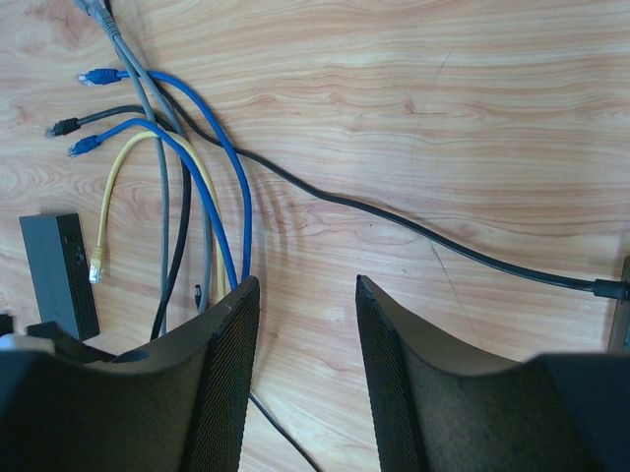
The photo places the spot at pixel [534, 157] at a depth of 202 mm.
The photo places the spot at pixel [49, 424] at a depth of 35 mm.
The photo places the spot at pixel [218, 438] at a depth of 82 mm.
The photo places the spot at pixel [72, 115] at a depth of 426 mm.
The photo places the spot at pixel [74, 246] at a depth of 452 mm.
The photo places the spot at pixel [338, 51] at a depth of 249 mm.
